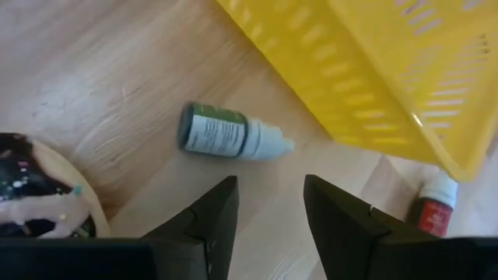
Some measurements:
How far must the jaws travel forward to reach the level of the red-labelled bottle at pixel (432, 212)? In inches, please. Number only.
0.9
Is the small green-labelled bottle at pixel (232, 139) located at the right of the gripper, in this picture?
No.
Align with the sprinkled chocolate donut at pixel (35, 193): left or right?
left
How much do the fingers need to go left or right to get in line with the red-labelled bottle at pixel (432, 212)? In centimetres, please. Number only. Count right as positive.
+9.2
